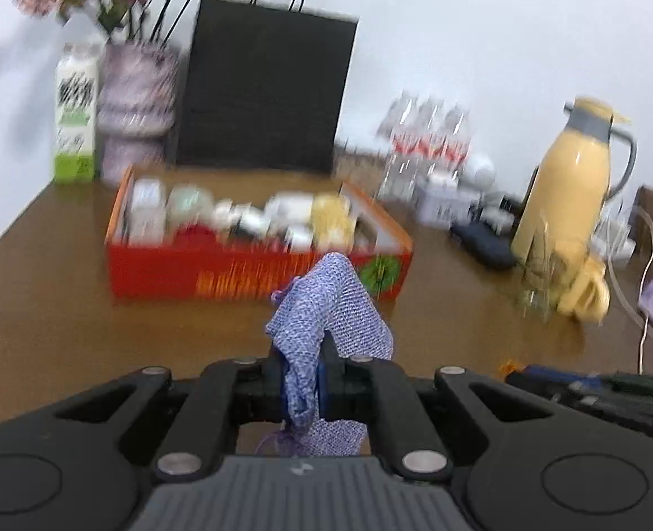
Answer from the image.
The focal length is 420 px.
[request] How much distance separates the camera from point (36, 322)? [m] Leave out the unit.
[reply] 0.320
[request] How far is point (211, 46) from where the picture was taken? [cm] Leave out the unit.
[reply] 55.1
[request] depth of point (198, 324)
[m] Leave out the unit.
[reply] 0.382
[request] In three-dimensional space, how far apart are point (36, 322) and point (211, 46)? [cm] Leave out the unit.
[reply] 45.9
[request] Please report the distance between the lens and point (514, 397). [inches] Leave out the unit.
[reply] 3.3
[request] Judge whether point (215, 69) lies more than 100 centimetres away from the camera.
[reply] no
